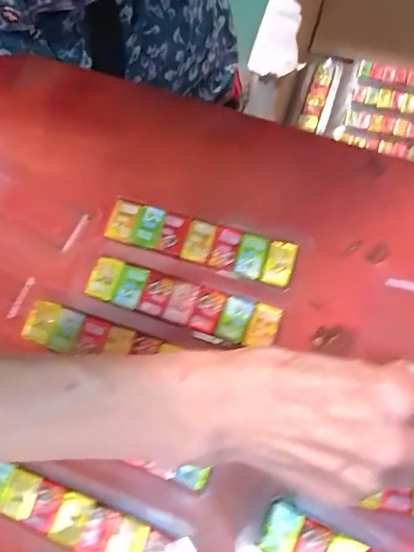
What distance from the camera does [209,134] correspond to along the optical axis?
32.4 centimetres

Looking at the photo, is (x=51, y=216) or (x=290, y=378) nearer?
(x=290, y=378)

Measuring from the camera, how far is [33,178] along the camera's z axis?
0.331 m

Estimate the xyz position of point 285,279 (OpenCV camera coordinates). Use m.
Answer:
(0.048, 0.002, 0.286)

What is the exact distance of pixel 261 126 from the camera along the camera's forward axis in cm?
31.6

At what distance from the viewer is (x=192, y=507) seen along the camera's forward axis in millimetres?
265

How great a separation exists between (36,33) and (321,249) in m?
0.245

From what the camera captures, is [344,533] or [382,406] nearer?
[382,406]

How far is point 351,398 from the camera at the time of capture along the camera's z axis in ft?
0.656

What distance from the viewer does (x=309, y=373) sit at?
0.210m

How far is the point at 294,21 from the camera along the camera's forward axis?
15.97 inches

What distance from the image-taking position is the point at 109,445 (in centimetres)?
20.7

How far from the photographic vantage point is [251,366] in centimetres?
21.4

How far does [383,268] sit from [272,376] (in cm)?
12.3

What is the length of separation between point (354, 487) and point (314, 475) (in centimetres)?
1.8

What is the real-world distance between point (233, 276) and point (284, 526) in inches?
5.59

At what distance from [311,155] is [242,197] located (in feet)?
0.172

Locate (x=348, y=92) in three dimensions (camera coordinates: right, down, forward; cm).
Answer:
(20.9, -26.9, 68.8)

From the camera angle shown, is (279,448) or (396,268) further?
(396,268)

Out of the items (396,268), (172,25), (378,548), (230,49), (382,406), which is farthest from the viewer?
(230,49)

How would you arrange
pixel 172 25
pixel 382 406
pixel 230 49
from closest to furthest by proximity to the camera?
pixel 382 406, pixel 172 25, pixel 230 49

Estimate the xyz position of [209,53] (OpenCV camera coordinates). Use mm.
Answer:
(3, -209, 445)

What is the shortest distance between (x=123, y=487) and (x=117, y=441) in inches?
3.17
